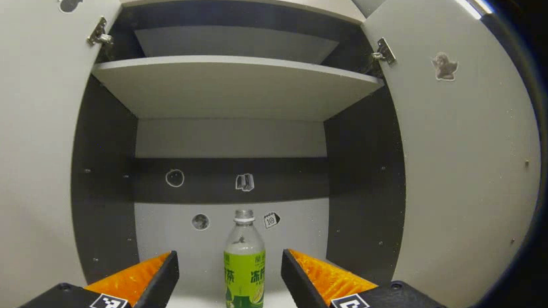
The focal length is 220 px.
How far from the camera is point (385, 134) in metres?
0.347

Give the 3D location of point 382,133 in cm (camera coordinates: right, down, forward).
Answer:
(20.2, -4.3, 35.5)

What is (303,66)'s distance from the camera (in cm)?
30.4

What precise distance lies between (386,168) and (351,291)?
0.307 metres

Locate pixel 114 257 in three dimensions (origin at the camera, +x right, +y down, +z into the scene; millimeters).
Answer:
(-266, 207, 249)

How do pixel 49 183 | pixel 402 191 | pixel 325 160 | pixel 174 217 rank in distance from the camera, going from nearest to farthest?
pixel 49 183 → pixel 402 191 → pixel 174 217 → pixel 325 160

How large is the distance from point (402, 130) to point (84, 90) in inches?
18.15

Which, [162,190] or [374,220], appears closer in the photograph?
[374,220]

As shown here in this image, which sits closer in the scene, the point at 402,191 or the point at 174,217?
the point at 402,191

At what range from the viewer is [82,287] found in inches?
4.78

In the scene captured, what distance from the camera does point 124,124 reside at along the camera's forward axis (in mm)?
350

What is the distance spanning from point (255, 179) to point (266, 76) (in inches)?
10.78

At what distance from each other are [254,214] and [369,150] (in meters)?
0.299

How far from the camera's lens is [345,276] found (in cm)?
10.2

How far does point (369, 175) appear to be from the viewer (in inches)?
15.34

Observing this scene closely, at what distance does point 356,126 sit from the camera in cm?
43.4

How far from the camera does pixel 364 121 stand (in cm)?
40.6

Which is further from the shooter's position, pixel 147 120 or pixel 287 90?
pixel 147 120

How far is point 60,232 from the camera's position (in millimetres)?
118

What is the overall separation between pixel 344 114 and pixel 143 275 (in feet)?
1.628

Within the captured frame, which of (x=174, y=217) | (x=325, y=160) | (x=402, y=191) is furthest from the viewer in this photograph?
(x=325, y=160)

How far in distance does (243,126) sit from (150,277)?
0.447 meters

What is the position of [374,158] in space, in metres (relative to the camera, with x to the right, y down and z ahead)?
(0.195, 0.009, 0.379)
